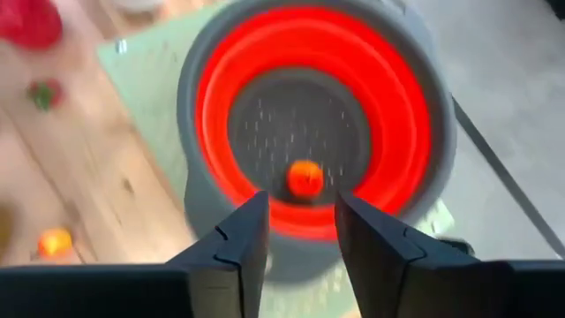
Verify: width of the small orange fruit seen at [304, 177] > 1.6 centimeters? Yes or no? yes
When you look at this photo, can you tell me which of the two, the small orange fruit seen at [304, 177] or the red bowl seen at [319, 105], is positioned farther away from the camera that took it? The red bowl is farther.
